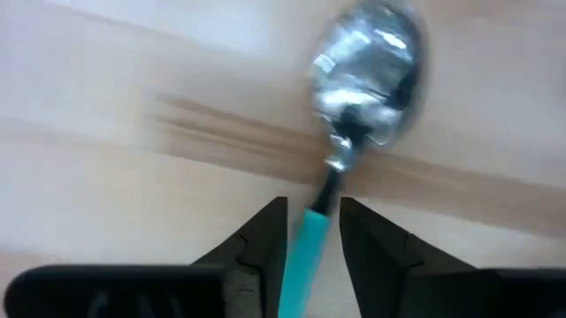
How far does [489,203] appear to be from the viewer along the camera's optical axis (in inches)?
4.38

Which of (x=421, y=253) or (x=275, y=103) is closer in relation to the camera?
(x=421, y=253)

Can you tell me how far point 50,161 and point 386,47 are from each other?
125 millimetres

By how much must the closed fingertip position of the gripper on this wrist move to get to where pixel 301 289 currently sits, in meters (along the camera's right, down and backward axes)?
(-0.005, 0.032, -0.002)

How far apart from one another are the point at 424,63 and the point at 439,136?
27 millimetres

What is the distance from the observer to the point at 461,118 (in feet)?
0.345

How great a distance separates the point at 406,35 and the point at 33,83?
0.425ft

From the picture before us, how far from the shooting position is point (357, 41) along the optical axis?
0.324ft

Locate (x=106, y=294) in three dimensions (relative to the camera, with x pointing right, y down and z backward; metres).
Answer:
(-0.022, 0.017, -0.035)

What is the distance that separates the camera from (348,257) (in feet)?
0.305

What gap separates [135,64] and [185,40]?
0.019 m

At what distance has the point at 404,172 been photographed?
108mm

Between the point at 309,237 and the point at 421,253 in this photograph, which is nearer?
the point at 421,253

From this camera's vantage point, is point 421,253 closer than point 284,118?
Yes

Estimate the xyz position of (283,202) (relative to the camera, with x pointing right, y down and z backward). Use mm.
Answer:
(-1, 15, -99)

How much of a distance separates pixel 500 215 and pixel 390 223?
0.208 feet

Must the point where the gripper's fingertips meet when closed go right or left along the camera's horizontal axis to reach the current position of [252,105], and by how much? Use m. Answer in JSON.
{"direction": "left", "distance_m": 0.023}

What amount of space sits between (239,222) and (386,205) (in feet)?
0.186

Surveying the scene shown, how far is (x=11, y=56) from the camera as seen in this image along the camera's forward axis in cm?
9.5

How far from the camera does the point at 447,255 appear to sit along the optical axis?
0.064m

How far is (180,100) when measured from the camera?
0.329ft

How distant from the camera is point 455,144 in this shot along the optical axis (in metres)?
0.107

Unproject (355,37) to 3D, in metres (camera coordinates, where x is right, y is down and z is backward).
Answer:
(0.024, -0.043, -0.099)

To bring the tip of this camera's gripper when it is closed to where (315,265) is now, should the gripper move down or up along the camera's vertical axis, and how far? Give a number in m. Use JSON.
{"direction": "down", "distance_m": 0.022}

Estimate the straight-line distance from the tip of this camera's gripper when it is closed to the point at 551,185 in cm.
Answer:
9.3
